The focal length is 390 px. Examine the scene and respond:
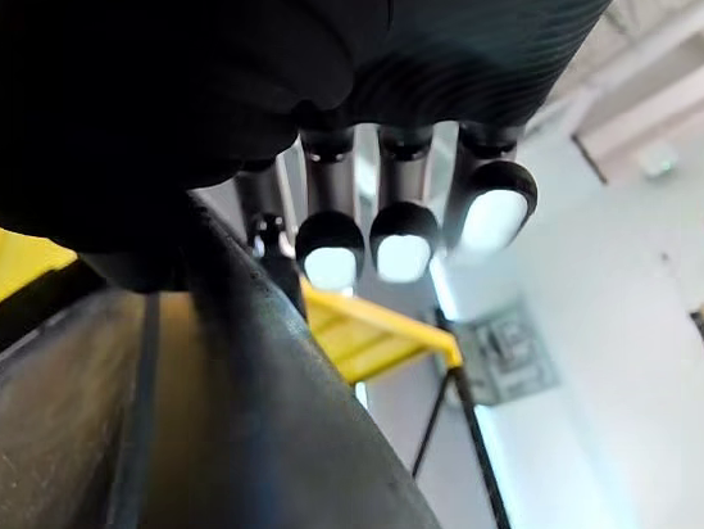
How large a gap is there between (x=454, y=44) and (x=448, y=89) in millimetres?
12

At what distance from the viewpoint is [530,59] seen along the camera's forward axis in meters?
0.081

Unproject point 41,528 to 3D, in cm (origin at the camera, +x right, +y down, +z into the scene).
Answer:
(-7.0, 5.9, 8.3)

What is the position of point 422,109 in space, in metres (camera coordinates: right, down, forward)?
(0.016, -0.035, 0.089)

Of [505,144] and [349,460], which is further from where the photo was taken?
[505,144]

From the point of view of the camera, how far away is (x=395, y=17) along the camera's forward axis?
0.065m

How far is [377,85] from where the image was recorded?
0.082m

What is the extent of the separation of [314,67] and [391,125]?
3.8 centimetres

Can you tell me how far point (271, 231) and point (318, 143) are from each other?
0.032m

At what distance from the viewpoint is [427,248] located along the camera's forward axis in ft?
0.409

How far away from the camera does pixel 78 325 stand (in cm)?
13.4

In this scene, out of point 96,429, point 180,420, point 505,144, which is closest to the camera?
point 180,420

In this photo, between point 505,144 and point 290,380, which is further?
point 505,144

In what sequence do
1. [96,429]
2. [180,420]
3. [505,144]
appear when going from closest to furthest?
[180,420], [96,429], [505,144]

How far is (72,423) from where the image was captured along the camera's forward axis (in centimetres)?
9.2

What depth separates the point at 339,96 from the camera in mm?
75

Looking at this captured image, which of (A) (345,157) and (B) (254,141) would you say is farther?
(A) (345,157)

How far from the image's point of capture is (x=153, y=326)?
0.085 m

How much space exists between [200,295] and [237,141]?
3.5cm

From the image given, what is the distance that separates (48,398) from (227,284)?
7.1cm

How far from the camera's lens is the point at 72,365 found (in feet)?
0.361

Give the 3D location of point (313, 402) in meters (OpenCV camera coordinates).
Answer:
(-0.007, 0.025, 0.070)
